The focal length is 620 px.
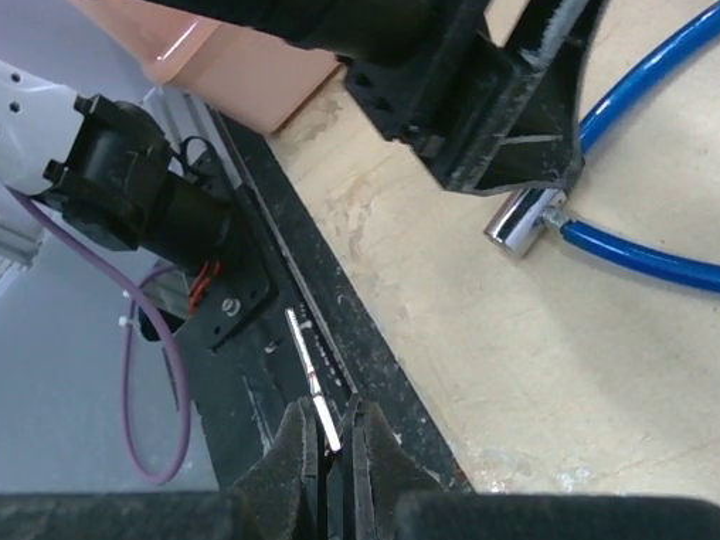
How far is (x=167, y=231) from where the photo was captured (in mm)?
450

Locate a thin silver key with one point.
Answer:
(309, 367)

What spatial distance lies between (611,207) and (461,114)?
0.130m

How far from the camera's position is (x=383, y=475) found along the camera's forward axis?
0.087 meters

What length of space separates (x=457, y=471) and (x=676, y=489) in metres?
0.100

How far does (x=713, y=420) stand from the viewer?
0.808 ft

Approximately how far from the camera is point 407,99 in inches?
8.56

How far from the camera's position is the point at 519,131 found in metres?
0.241

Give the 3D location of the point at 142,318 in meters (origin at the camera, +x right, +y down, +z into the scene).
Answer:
(-0.189, 0.042, 0.528)

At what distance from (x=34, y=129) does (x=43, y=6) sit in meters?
0.332

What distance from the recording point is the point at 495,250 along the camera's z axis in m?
0.343

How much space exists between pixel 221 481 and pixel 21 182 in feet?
0.731

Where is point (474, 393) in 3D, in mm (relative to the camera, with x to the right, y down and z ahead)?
(58, 63, 316)

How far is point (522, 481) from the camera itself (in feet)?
0.930

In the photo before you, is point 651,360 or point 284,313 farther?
point 284,313

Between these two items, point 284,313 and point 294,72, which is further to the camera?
point 294,72

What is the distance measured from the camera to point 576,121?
0.254 metres

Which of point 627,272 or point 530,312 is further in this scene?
point 530,312
